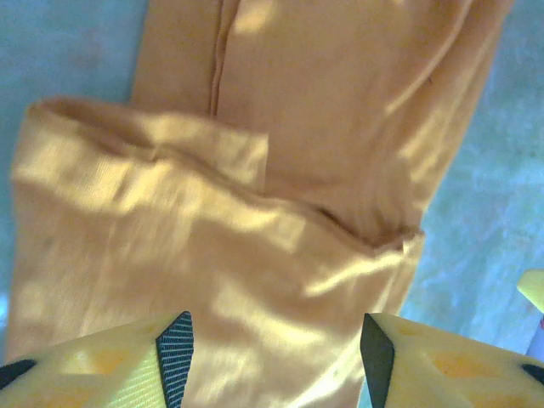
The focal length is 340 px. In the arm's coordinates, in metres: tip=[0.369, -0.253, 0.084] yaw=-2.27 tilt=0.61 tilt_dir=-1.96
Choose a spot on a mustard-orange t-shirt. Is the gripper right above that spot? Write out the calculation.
Mustard-orange t-shirt: pixel (255, 170)
Spot straight below the gripper: (194, 229)
Offset right in the picture ≈ 0.025 m
Offset up in the picture ≈ 0.026 m
Picture right, in the arm's axes = (cos(yaw), sin(yaw)) = (cos(-2.27), sin(-2.27)) = (-0.644, -0.765)
Picture up, in the arm's axes = (-sin(yaw), cos(yaw)) = (0.765, -0.644)
Move = offset right · picture right + offset up · picture up = 0.025 · (-0.644, -0.765) + 0.026 · (0.765, -0.644) = (0.004, -0.036) m
New position = tip + move = (0.369, -0.253) + (0.004, -0.036) = (0.373, -0.289) m
Distance to move = √(0.004² + (-0.036)²) = 0.036 m
Lined up (within 0.02 m)? 0.036 ≥ 0.02, so no
